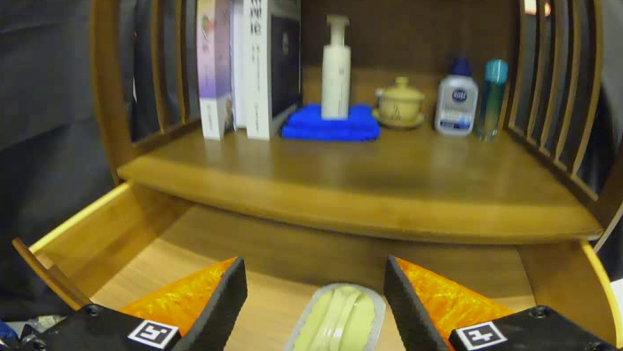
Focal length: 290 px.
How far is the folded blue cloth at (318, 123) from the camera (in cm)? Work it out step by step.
Actual size ≈ 12.9 cm
Endpoints: (286, 123), (376, 123)
Size in pixels = 376 − 286 = 90 px
Distance = focal length × actual size ÷ size in pixels = 290 × 12.9 ÷ 90 = 41.6 cm
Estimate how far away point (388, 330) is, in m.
0.22
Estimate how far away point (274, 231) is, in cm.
36.7
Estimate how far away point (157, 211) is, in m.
0.33
